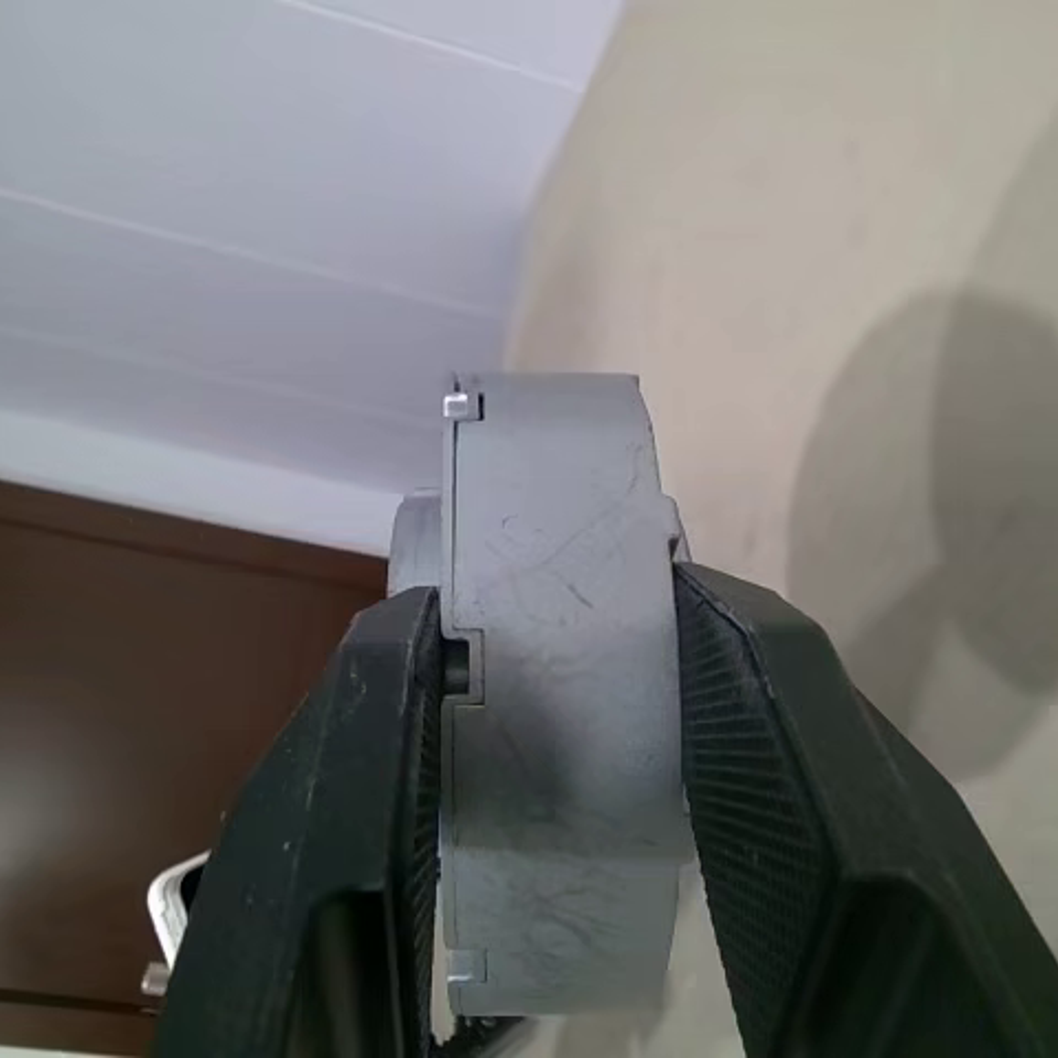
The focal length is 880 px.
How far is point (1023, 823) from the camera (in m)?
0.14
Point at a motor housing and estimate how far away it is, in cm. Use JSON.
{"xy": [563, 708], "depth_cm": 8.8}
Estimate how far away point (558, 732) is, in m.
0.09
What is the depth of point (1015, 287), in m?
0.17
